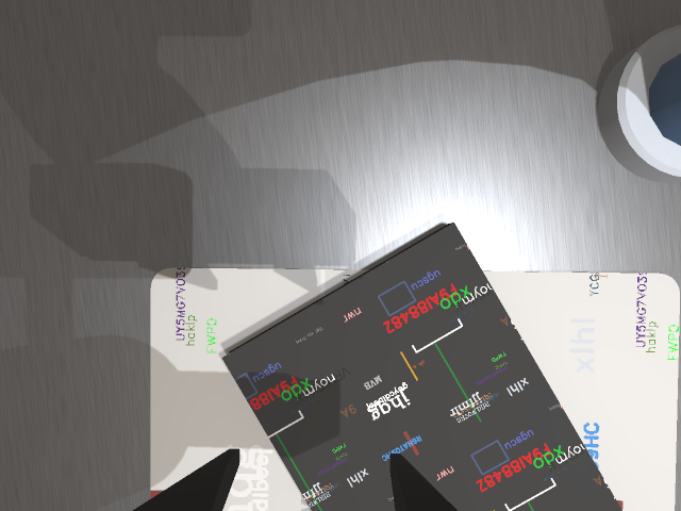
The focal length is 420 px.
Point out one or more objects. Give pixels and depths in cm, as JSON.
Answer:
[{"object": "book", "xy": [415, 393], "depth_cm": 25.3}]

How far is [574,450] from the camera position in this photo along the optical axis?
25.2 cm

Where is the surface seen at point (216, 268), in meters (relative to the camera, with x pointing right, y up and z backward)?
(-0.080, -0.009, -0.270)

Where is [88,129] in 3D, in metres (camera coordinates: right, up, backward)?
(-0.163, 0.082, -0.272)

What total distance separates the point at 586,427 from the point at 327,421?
16.5 centimetres

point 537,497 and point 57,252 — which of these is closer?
point 537,497

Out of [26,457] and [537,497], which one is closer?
[537,497]

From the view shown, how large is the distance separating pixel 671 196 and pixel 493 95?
0.425 feet

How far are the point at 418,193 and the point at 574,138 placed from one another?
104 millimetres

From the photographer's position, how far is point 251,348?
10.04 inches

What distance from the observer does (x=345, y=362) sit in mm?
254

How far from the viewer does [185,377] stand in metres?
0.272

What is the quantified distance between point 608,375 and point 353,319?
0.546 ft

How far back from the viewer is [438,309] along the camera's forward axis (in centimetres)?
25.2

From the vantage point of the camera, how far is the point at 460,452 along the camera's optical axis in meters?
0.254

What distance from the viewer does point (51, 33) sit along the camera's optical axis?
0.272m

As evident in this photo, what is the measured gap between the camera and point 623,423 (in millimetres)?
266
